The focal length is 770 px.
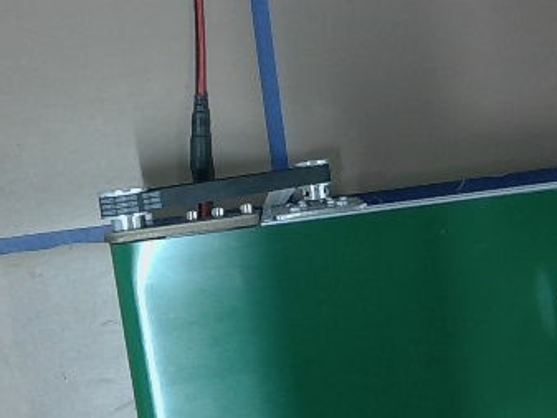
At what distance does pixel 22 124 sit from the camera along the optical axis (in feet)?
1.496

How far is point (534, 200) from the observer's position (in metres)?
0.391

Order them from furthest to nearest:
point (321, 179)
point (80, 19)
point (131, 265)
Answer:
point (80, 19) → point (321, 179) → point (131, 265)

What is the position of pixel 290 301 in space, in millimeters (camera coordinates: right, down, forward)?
(6, 48, 394)

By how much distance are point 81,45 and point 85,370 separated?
0.648 ft

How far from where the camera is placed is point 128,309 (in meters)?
0.396

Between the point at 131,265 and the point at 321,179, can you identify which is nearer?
the point at 131,265

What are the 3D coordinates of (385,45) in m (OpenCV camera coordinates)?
(0.063, -0.096, 0.454)

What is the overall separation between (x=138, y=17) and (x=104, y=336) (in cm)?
19.3

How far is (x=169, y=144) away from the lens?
0.458 meters

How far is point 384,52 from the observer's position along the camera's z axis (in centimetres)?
45.4

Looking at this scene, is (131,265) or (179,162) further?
(179,162)

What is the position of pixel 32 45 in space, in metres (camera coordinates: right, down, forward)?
(-0.144, -0.096, 0.452)

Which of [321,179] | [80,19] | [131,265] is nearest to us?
[131,265]

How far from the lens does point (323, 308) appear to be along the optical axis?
1.293 feet

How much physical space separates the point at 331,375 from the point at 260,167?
0.439ft

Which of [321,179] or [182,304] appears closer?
[182,304]

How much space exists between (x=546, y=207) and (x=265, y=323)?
15.5 centimetres

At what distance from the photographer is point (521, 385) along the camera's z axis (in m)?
0.398

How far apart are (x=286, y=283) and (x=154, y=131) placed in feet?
0.432

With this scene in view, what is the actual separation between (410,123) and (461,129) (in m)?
0.031

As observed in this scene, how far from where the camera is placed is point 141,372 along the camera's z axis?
15.70 inches

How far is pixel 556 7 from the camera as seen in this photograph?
45.3 centimetres
